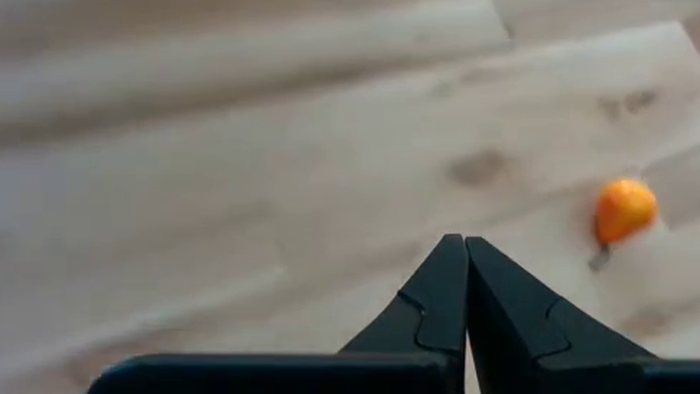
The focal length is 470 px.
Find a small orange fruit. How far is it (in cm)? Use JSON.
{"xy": [625, 205], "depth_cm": 24.1}
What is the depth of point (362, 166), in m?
0.238
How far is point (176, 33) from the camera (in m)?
0.235
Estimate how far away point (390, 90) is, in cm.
25.7
